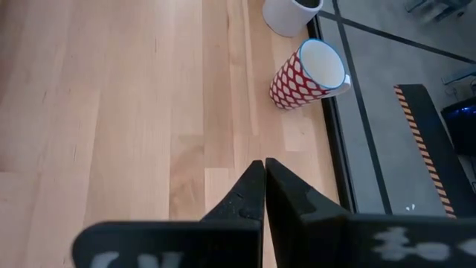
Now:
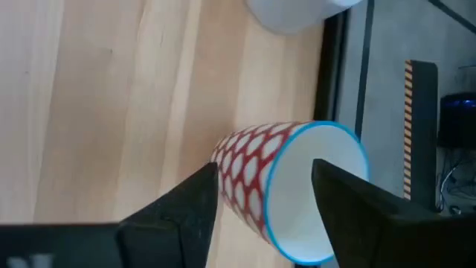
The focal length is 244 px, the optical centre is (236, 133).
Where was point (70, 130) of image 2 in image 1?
[210, 75]
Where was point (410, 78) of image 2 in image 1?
[403, 99]
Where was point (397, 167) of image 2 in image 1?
[425, 180]
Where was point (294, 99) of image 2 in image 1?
hidden
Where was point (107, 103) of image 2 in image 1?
[221, 65]
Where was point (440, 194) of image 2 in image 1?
out of view
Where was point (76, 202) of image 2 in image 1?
[216, 104]
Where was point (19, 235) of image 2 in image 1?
on the gripper
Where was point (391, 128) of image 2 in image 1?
[403, 143]
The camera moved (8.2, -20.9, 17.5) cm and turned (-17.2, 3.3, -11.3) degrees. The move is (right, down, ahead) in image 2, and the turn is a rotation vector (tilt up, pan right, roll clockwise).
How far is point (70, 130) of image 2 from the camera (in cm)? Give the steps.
Match in image 1: (210, 75)
Lens distortion: small
Corrected for the turn = (210, 75) rotated by (17.2, -3.3, 11.3) degrees = (213, -18)
Shift in y = -18 - 130 = -148 px
Pixels from centre = -18 - 133 = -151 px
Depth = (focal length · move down - pixels from centre · move ahead) / shift = (244 · (-20.9) - (-151) · 17.5) / (-148) = (-5099.6 - (-2642.5)) / (-148) = -2457.1 / (-148) = 16.6 cm
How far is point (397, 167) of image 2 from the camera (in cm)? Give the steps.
Match in image 1: (425, 180)
Lens distortion: small
Corrected for the turn = (425, 180) rotated by (17.2, -3.3, 11.3) degrees = (393, 138)
Shift in y = 138 - 167 = -29 px
Pixels from centre = 138 - 133 = 5 px
Depth = (focal length · move down - pixels from centre · move ahead) / shift = (244 · (-20.9) - 5 · 17.5) / (-29) = (-5099.6 - 87.5) / (-29) = -5187.1 / (-29) = 178.9 cm
